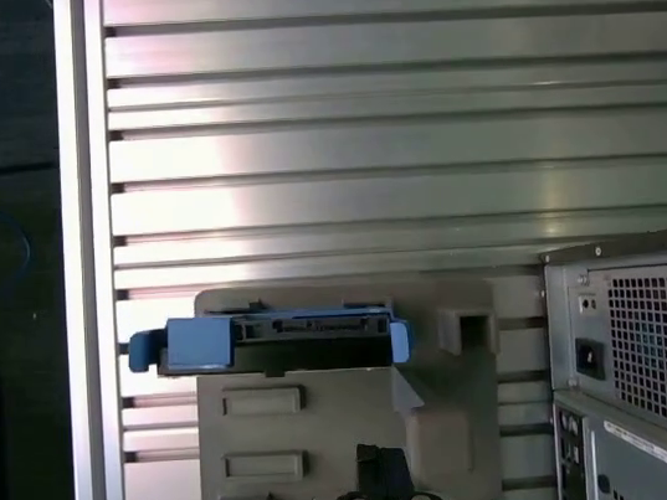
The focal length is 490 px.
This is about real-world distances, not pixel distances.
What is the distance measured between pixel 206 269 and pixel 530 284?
242 mm

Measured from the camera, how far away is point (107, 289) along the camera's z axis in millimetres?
367

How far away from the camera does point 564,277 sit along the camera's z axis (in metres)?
0.350

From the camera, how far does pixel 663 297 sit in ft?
0.804

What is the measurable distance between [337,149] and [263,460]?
23.2 centimetres

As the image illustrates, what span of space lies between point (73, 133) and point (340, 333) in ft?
0.937

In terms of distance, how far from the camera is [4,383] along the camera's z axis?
45.55 inches

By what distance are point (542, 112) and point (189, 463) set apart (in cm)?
37.3

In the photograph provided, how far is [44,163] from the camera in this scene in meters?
1.205

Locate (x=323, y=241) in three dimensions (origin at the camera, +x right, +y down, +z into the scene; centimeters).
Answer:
(-0.7, -0.6, 36.7)

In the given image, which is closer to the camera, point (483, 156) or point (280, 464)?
point (280, 464)

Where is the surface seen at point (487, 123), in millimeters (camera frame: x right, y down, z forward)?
(117, -96, 373)

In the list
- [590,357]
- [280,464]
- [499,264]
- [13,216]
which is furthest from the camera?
[13,216]

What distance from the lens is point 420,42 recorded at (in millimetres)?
378

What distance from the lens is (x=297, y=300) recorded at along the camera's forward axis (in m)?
0.359

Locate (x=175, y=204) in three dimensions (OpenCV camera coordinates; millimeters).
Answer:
(-117, -34, 372)

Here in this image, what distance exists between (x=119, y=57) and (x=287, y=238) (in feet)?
0.615

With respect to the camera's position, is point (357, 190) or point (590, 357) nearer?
point (590, 357)

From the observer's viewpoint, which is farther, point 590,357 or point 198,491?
point 198,491

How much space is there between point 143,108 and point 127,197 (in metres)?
0.069

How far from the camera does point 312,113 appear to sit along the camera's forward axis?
0.375 meters

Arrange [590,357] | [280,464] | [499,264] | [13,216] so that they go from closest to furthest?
[590,357], [280,464], [499,264], [13,216]

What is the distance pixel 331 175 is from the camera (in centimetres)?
37.3
